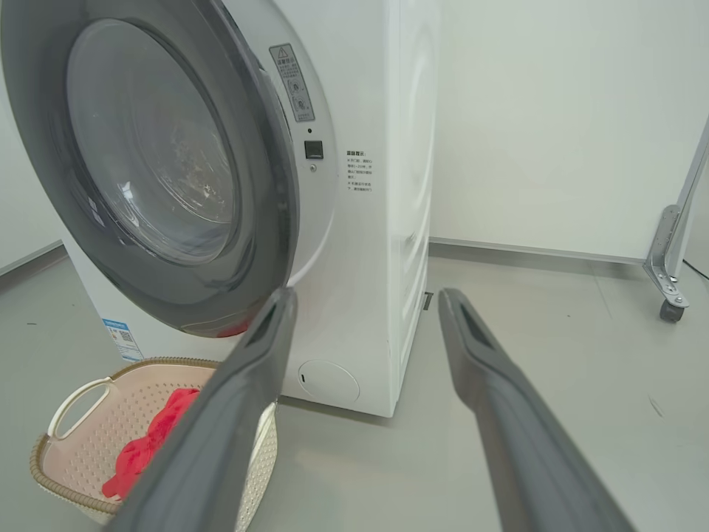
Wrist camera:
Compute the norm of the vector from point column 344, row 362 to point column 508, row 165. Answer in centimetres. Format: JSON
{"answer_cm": 69.8}

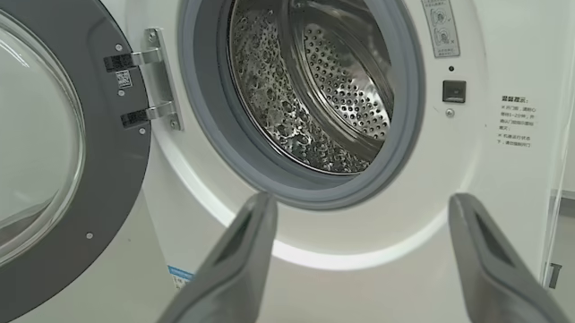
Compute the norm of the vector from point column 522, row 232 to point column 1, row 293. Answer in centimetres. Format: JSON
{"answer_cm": 56.2}

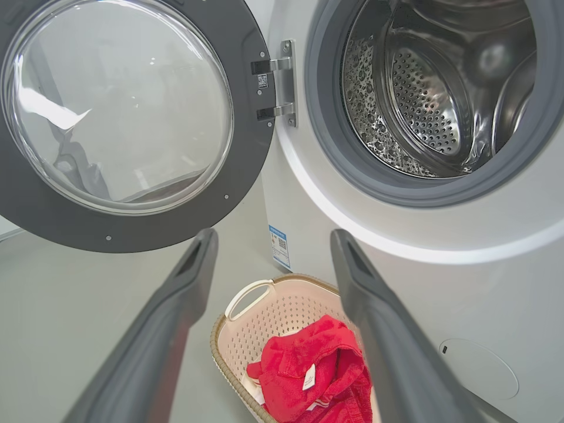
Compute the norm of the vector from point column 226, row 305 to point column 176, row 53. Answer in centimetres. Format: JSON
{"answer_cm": 54.6}

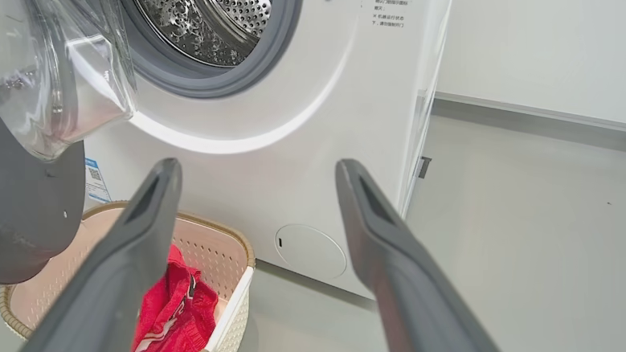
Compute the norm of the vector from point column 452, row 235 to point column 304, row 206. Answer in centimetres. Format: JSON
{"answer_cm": 34.2}

